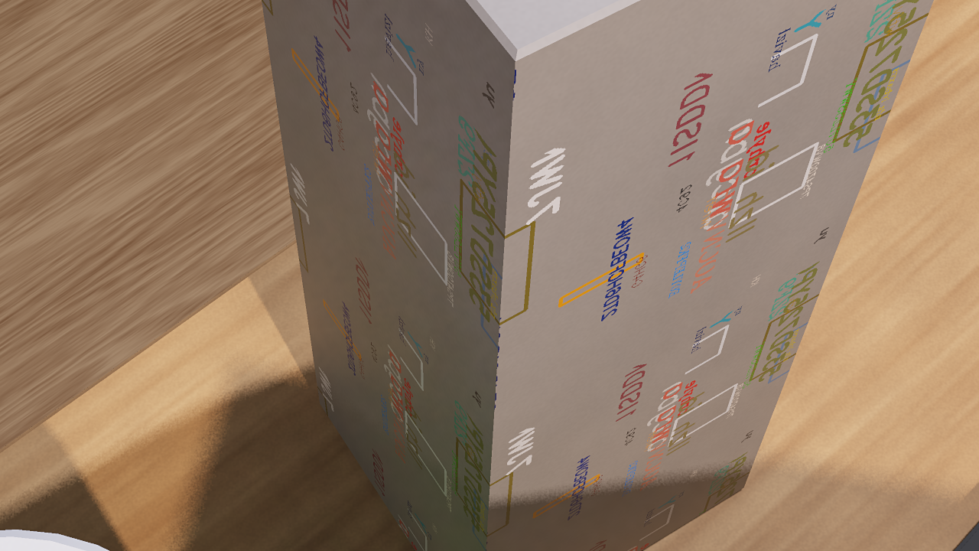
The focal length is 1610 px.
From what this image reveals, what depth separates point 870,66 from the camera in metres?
0.25

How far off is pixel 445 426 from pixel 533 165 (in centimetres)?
10.1

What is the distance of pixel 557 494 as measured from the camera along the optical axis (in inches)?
12.48

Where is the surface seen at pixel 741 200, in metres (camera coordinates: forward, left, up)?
(0.257, -0.040, 0.012)

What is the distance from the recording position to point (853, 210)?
438mm

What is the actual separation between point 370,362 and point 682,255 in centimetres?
9.1

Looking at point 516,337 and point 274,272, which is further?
point 274,272

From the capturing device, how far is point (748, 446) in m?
0.37

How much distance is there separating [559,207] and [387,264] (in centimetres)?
6.5

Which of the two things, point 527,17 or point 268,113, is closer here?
point 527,17

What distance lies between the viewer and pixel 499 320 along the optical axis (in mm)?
240

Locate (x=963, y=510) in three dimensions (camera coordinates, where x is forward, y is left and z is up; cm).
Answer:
(39.2, -11.5, -5.7)

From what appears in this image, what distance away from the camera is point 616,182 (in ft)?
0.74

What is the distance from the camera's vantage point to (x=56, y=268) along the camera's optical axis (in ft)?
3.71

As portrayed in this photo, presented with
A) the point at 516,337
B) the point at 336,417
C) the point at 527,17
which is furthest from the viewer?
the point at 336,417

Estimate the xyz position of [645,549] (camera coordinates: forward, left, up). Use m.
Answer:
(0.385, -0.037, -0.065)

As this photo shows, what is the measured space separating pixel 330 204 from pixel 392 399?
0.05m

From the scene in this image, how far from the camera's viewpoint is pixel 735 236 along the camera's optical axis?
26.8 cm

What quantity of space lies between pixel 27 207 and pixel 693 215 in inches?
38.42

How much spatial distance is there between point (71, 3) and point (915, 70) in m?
0.92

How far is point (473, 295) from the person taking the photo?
246mm

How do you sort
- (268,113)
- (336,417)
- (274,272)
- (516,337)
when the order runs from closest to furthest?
(516,337) < (336,417) < (274,272) < (268,113)
